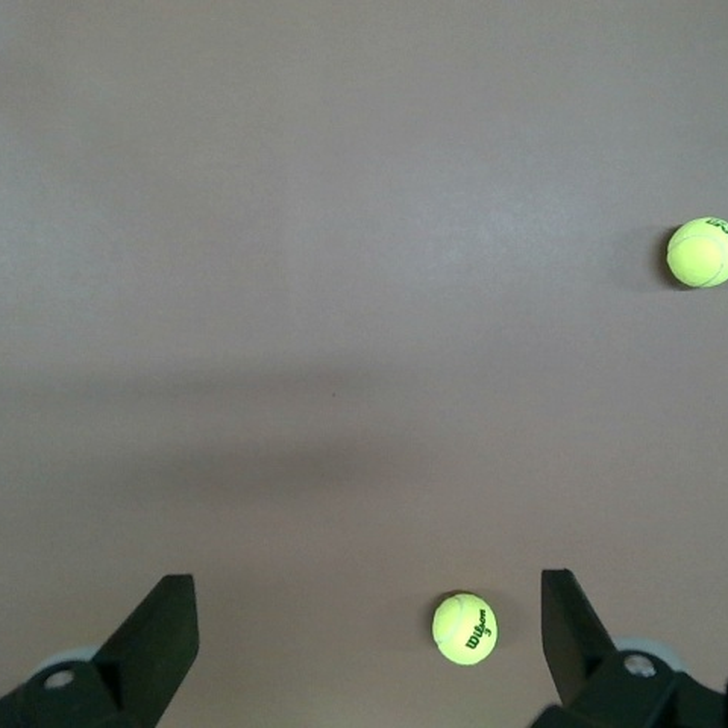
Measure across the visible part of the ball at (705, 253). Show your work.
Physical span: about 6.6 cm
Endpoints: (705, 217), (705, 287)
Apparent span = 287 - 217 = 70 px
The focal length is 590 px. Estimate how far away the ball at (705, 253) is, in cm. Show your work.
Depth = focal length * physical span / apparent span = 590 * 6.6 / 70 = 55.6 cm
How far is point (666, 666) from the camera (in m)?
0.101
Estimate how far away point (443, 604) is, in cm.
63.1
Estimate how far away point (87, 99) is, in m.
0.566
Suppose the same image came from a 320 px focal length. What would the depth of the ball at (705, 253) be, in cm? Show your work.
Depth = focal length * physical span / apparent span = 320 * 6.6 / 70 = 30.2 cm
